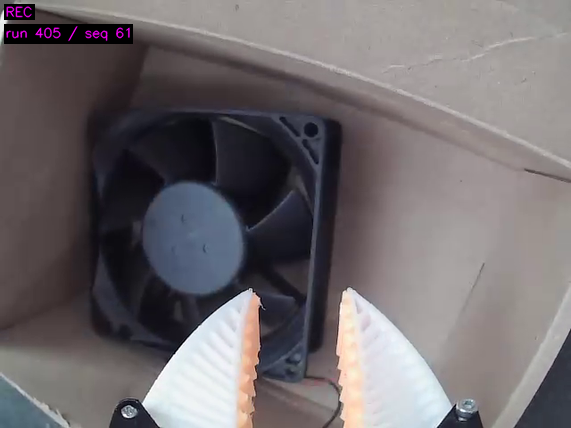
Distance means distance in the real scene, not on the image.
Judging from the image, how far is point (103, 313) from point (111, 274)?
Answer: 1.8 cm
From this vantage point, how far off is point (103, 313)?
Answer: 19.0 cm
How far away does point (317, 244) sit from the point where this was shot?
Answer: 16.1 cm
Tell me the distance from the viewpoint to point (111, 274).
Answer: 18.8 cm
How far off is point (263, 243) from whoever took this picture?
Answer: 17.0 cm
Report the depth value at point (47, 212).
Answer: 17.1 cm
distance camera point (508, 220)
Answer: 16.4 cm
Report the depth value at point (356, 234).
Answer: 18.4 cm
